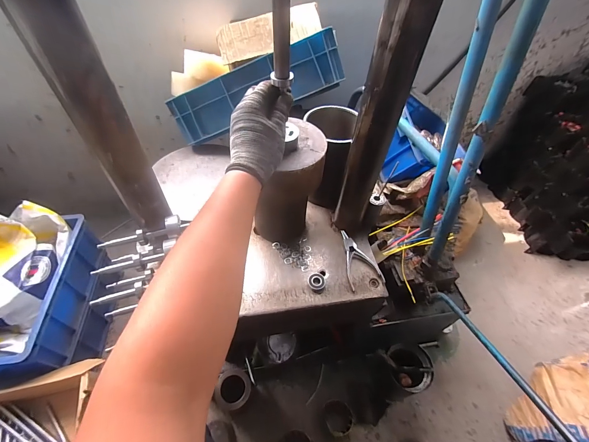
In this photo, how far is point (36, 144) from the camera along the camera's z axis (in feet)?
3.208

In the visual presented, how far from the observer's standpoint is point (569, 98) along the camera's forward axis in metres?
1.140

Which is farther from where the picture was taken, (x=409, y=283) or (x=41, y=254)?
(x=41, y=254)

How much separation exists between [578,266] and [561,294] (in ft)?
0.665

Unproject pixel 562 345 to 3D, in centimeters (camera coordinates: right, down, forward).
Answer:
(88.9, 41.3, 93.8)

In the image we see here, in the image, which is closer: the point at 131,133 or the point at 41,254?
the point at 131,133

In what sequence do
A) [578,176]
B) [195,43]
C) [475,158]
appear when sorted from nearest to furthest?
[475,158], [195,43], [578,176]

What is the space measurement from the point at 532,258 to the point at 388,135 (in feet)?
3.673

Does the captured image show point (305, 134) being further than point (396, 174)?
No

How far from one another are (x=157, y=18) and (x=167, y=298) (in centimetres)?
86.1

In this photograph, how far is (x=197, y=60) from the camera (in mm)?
764

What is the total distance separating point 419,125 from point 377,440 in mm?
999

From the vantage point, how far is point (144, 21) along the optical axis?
2.544 feet

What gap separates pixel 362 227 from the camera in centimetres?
62.8

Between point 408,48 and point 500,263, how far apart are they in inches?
43.45

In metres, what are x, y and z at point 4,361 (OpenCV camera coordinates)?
(-0.608, 0.296, 0.592)

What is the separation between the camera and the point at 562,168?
1039 mm

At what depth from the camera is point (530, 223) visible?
1.191 m

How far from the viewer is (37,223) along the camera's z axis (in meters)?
0.770

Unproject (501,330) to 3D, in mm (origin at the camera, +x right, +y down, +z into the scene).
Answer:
(705, 375, 962)

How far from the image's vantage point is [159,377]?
20.6 cm

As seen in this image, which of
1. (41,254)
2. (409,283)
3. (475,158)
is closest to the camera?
(475,158)

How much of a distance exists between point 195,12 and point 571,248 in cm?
155.9
